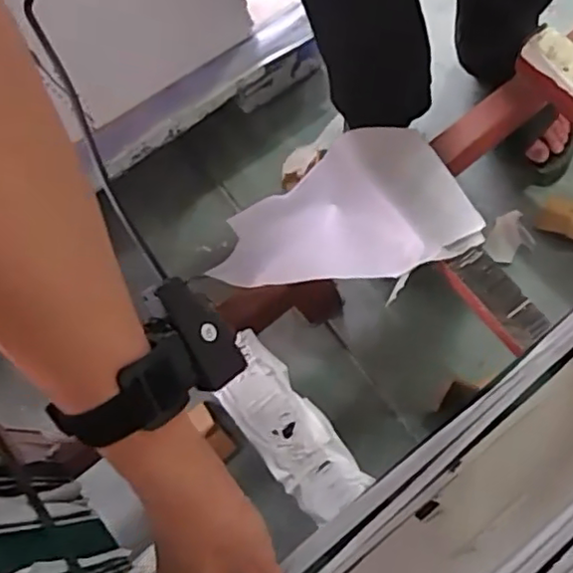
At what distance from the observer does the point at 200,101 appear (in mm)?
928

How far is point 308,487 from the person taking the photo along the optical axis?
2.042 ft

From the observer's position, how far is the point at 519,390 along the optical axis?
0.425 metres

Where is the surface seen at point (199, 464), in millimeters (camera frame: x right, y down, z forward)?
(-46, 101, 367)

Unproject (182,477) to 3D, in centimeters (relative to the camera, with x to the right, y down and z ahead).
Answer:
(-5.4, 10.7, 35.9)

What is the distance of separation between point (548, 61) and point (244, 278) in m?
0.459

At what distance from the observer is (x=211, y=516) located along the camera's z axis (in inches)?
14.46

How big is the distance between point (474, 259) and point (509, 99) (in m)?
0.269

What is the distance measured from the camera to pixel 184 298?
0.375 meters

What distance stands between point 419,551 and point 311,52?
0.822 m

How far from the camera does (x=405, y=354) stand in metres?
0.861

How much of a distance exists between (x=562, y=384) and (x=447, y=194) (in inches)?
12.47

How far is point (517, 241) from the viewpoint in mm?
863

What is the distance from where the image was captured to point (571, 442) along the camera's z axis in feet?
1.344

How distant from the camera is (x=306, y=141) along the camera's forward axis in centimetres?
100.4

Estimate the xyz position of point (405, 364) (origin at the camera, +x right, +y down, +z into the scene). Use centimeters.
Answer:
(17.3, 11.1, 85.9)

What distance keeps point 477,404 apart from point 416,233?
0.285m
